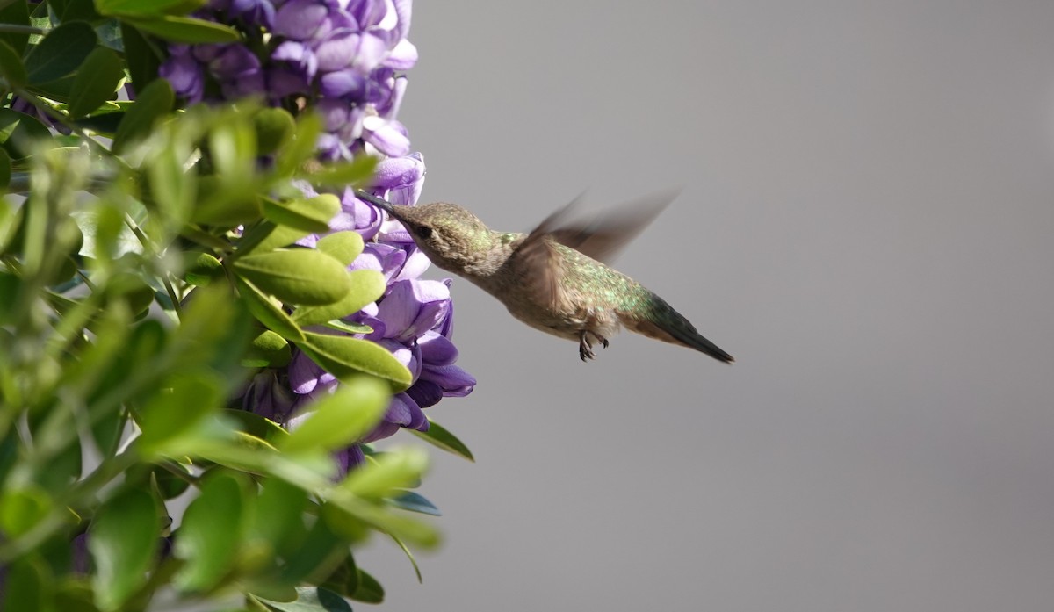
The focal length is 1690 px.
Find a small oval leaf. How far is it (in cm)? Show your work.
Pixel: (296, 276)
Opposite edges: (234, 265), (350, 284)
Apparent size = sqrt((350 - 234)^2 + (284 - 265)^2) = 118 px
Actual size ≈ 2.8 cm
Distance from the camera = focal length * actual size / apparent size = 1690 * 2.8 / 118 = 40.1 cm
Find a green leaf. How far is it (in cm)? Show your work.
Pixel: (210, 533)
Opposite edges: (193, 590), (227, 473)
Apparent size = sqrt((227 - 193)^2 + (590 - 473)^2) = 122 px
Actual size ≈ 2.6 cm
Distance from the camera = focal length * actual size / apparent size = 1690 * 2.6 / 122 = 36.0 cm
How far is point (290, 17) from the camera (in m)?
0.41
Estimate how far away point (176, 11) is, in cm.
39.6
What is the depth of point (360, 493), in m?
0.34
